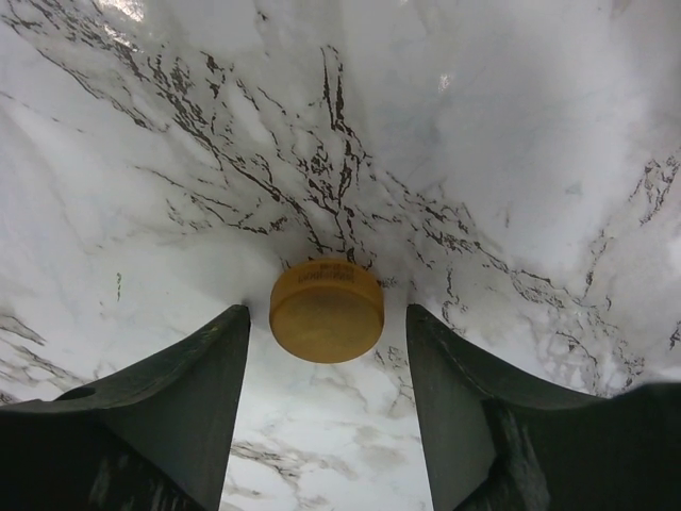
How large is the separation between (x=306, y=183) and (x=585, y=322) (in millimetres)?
119

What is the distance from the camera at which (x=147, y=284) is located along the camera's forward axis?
0.15 meters

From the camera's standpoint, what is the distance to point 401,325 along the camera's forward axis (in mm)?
159

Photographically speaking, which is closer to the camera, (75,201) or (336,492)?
(75,201)

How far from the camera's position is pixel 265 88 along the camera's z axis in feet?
0.35

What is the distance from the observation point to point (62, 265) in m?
0.14

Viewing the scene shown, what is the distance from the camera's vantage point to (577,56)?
104 mm

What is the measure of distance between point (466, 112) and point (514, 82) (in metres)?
0.01

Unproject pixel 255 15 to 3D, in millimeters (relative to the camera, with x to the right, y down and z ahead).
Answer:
(-21, -57, 98)

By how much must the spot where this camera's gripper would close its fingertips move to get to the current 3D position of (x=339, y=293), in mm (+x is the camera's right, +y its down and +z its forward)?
(5, -8, -15)

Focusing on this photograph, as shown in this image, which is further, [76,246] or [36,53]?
[76,246]

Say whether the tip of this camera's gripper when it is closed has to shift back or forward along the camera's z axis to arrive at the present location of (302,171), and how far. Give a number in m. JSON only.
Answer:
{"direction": "back", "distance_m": 0.028}

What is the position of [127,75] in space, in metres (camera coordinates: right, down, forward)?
(-0.055, -0.046, 0.105)

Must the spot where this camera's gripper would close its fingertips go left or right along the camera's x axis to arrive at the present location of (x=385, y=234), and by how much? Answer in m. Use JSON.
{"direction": "right", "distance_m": 0.020}

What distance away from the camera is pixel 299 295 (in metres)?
0.13

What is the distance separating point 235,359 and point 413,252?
2.60 inches

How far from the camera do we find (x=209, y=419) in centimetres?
10.2

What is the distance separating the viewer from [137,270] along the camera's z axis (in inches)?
5.60

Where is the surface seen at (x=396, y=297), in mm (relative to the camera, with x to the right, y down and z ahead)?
(19, 14, 151)

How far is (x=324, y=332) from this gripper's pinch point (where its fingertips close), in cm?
0.8

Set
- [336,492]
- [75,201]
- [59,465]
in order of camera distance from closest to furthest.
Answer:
[59,465]
[75,201]
[336,492]

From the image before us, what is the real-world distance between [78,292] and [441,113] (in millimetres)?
136

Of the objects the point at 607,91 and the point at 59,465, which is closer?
the point at 59,465

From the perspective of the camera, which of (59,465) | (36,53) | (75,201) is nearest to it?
(59,465)

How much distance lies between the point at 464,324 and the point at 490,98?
0.08m

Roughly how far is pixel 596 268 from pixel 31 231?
0.19 m

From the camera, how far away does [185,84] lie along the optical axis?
0.11 m
